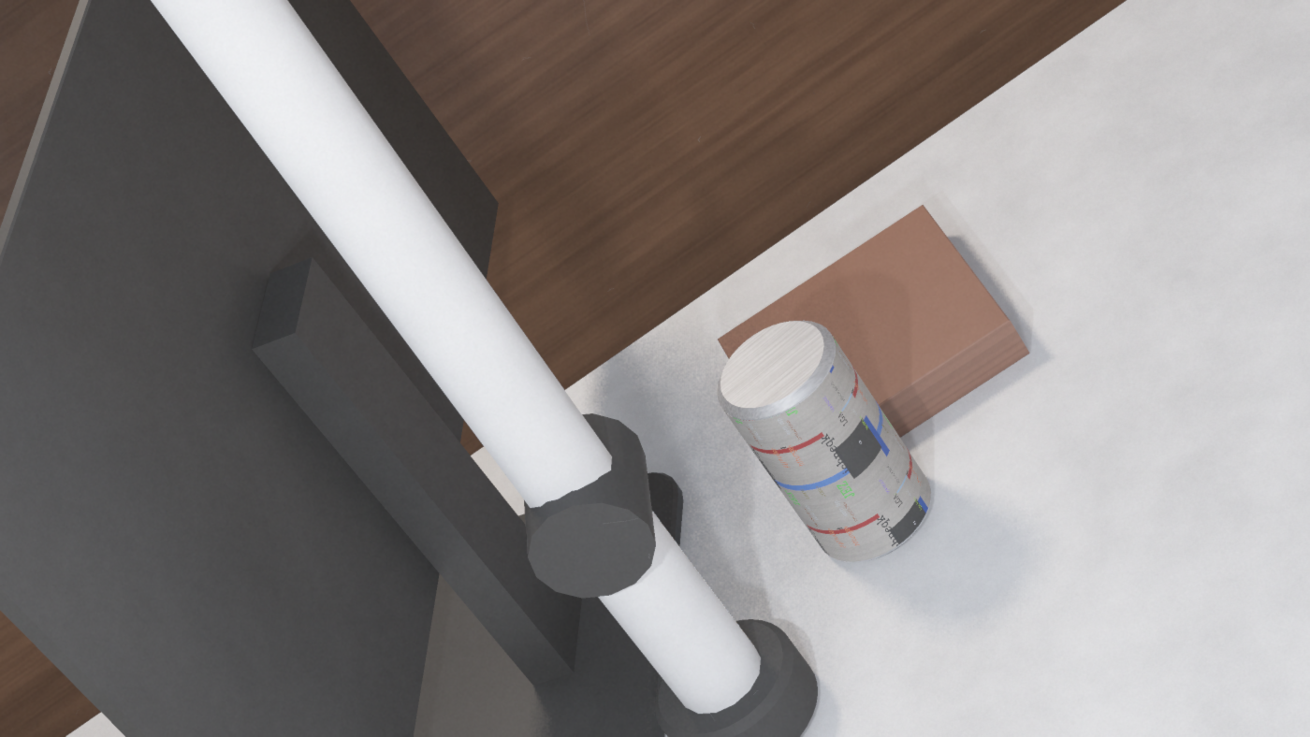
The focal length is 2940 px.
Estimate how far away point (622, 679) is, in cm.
153.6
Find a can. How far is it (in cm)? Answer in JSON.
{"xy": [824, 440], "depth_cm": 146.2}
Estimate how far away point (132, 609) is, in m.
1.253
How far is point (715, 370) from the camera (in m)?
1.695
